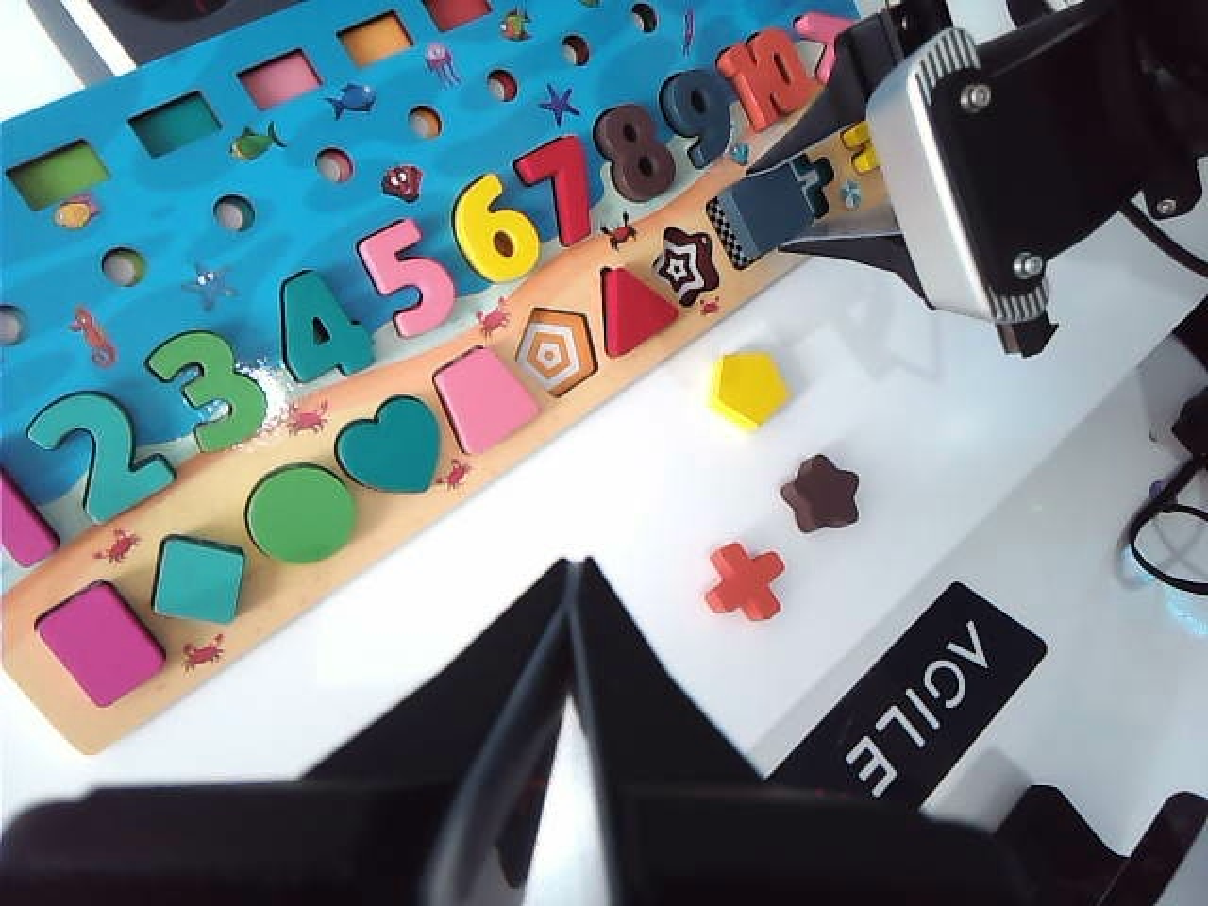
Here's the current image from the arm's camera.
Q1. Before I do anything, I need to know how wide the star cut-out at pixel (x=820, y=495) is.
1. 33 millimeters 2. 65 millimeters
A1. 1. 33 millimeters

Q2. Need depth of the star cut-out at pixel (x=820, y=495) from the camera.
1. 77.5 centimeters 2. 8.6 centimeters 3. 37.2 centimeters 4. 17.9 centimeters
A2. 3. 37.2 centimeters

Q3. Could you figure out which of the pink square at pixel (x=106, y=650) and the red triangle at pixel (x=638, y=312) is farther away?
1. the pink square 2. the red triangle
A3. 2. the red triangle

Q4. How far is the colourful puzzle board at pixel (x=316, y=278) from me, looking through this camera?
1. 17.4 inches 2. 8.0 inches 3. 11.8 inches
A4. 3. 11.8 inches

